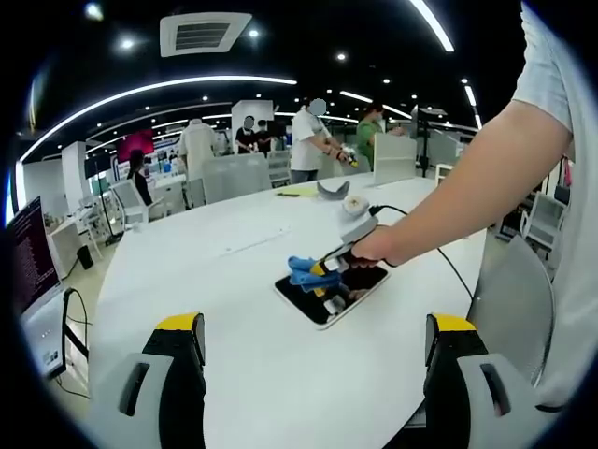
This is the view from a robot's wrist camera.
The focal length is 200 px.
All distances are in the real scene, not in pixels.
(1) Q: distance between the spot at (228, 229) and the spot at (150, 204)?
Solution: 5.0 feet
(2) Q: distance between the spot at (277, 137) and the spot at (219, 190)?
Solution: 11.1 feet
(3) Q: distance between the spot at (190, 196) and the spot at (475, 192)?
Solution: 10.0 feet
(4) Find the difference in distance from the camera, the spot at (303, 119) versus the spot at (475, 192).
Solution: 4.8 feet
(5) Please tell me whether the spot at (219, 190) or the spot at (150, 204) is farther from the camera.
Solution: The spot at (150, 204)
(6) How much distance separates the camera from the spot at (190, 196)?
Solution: 8.1 feet
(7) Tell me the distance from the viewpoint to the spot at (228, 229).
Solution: 2.3 feet
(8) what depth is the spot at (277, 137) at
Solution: 13.0 feet
